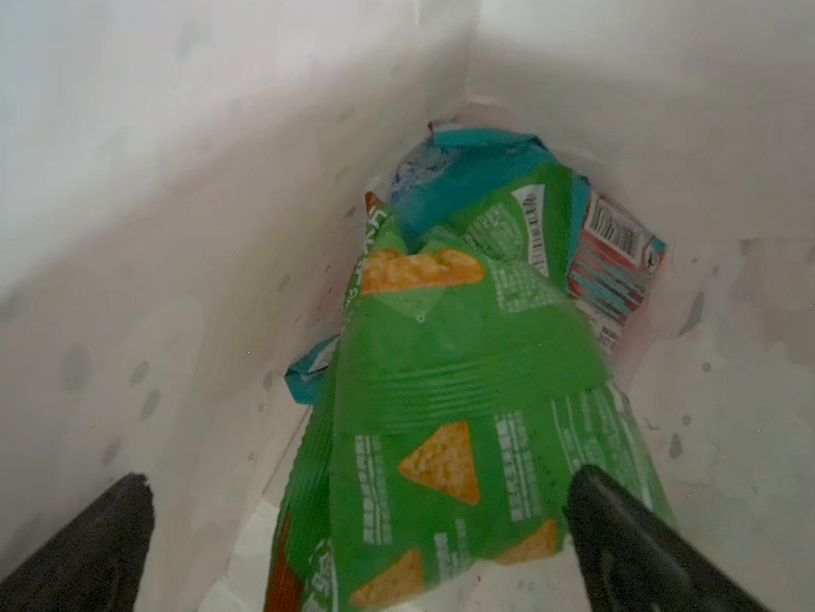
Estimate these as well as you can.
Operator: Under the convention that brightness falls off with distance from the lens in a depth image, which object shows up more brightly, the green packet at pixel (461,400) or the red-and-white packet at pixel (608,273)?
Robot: the green packet
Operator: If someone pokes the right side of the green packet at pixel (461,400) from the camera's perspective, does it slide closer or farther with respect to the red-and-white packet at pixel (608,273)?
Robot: farther
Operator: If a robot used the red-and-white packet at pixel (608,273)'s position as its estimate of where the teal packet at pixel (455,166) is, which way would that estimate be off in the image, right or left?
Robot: right
